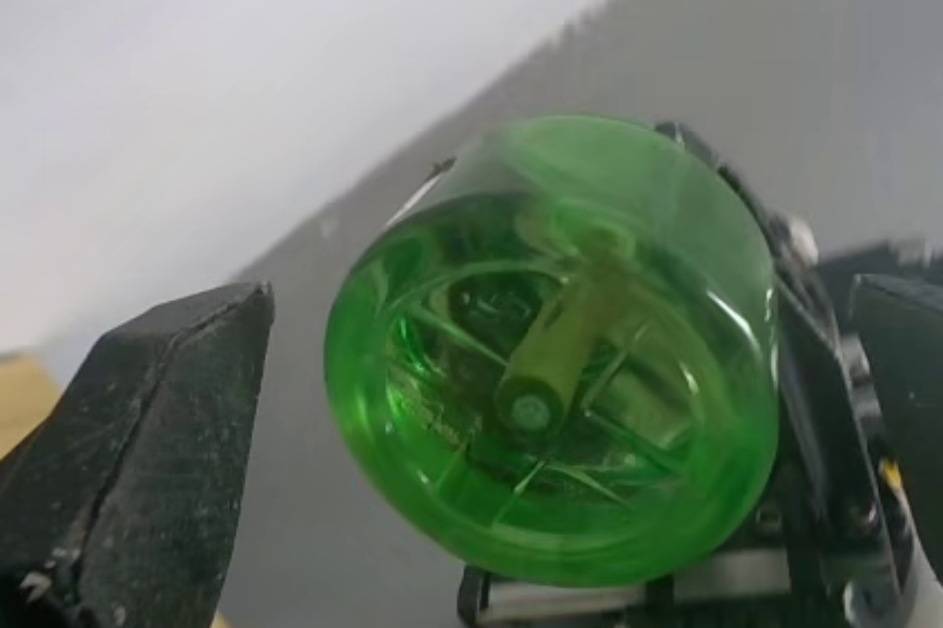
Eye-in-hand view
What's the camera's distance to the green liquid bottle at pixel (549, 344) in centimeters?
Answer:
8.8
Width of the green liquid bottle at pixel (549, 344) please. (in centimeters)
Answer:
4.5
